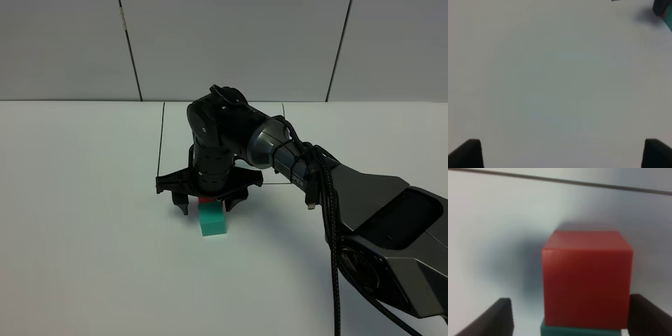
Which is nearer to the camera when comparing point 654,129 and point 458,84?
point 654,129

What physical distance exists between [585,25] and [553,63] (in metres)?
0.106

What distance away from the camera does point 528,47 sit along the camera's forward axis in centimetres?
42.4

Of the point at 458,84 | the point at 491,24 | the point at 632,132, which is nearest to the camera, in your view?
the point at 632,132

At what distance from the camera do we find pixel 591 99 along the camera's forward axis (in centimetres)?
36.6

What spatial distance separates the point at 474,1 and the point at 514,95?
0.243 m

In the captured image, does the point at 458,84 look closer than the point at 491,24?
Yes

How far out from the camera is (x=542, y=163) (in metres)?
0.314

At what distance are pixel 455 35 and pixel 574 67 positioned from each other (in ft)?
0.737

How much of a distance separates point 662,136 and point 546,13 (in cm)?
29.9

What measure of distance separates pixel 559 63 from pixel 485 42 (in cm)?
14.1

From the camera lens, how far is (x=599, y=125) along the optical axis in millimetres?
342

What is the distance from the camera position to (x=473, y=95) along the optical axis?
1.215 feet

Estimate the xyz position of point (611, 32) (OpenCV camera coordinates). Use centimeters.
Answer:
(9.3, -9.3, 44.1)

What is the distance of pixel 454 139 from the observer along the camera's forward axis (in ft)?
1.091

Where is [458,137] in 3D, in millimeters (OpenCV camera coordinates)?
(-141, 73, 334)

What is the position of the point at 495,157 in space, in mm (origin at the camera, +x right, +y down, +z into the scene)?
(-84, 96, 318)

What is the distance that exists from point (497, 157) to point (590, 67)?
0.651 feet

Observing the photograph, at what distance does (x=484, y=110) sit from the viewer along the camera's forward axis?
35.7 centimetres

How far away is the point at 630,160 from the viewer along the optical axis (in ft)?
1.034

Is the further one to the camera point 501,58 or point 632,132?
point 501,58

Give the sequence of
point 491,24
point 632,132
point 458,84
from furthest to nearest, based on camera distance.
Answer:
point 491,24
point 458,84
point 632,132

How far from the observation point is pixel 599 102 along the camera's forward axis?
36.2 cm
